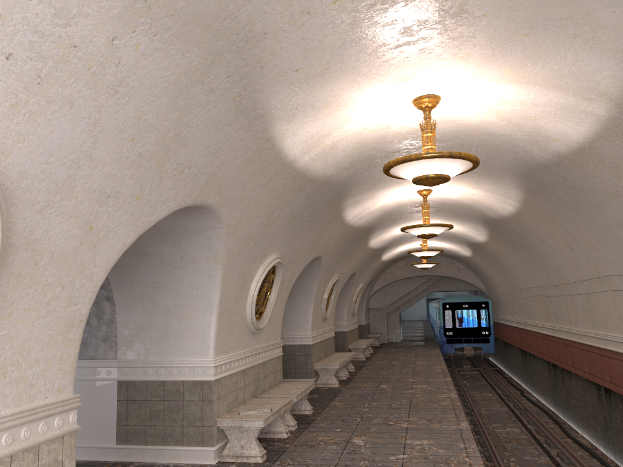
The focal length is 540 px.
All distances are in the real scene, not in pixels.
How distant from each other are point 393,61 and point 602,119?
214 centimetres

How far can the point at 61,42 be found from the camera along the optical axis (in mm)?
2756

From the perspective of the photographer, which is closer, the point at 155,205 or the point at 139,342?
the point at 155,205

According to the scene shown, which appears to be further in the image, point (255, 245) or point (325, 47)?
point (255, 245)

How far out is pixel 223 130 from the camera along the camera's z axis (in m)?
4.60

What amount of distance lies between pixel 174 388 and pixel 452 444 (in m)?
3.64

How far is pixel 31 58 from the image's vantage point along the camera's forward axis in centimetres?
268

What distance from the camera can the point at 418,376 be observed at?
13.6m

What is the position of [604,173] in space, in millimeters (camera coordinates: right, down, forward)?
(3384, -692, 6232)

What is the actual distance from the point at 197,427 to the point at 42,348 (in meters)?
3.35

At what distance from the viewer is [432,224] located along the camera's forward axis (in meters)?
9.93

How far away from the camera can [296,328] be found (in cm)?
1254

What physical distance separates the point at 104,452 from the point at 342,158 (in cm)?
480

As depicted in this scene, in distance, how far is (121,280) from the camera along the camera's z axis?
676 cm

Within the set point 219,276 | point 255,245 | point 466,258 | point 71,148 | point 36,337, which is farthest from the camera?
point 466,258

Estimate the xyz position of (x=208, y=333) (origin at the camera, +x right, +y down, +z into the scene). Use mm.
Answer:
(-1274, 1236, 6666)

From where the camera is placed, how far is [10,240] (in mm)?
3159

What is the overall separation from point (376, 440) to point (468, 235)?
9.41m

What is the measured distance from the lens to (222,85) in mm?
4052

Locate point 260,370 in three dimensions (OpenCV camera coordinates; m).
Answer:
(-0.81, 2.14, 8.45)

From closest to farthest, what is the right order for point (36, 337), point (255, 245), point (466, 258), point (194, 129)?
point (36, 337), point (194, 129), point (255, 245), point (466, 258)

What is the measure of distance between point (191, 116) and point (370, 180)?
16.7ft

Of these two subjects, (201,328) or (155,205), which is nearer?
(155,205)
